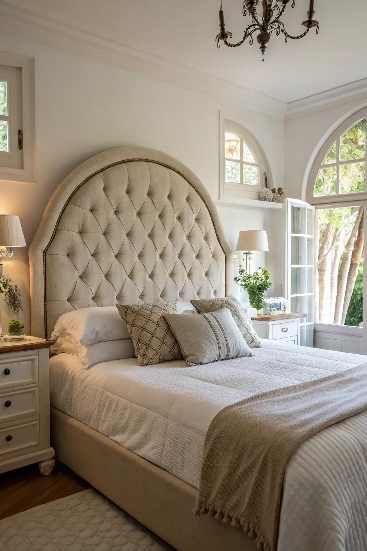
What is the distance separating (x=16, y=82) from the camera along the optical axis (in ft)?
9.64

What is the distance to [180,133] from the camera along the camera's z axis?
12.7 ft

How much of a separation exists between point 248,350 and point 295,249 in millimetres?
2131

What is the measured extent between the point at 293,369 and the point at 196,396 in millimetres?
786

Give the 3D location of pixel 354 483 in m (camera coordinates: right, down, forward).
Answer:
(0.56, 0.68, 1.44)

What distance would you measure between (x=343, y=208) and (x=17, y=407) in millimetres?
3647

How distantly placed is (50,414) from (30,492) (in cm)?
46

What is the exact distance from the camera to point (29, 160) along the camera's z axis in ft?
9.73

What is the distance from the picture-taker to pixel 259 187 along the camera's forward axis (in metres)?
4.70

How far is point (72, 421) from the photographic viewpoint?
2.50 metres

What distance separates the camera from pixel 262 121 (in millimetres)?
4626

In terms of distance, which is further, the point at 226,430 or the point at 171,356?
the point at 171,356

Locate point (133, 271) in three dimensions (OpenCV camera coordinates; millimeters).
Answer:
(-378, -28, 3353)

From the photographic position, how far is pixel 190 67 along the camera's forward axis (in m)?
3.77

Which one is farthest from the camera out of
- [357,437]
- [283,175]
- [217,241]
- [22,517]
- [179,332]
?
[283,175]

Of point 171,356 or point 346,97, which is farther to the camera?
point 346,97

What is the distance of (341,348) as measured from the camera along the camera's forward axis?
453 centimetres

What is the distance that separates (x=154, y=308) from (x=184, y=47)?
2.05m

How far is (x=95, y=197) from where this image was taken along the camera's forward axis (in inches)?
123

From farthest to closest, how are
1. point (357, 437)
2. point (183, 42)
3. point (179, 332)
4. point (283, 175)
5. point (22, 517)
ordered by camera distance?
point (283, 175) → point (183, 42) → point (179, 332) → point (22, 517) → point (357, 437)

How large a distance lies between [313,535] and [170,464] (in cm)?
67

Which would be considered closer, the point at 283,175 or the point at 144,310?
the point at 144,310

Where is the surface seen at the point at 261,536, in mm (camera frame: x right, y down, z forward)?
(254, 852, 1444)
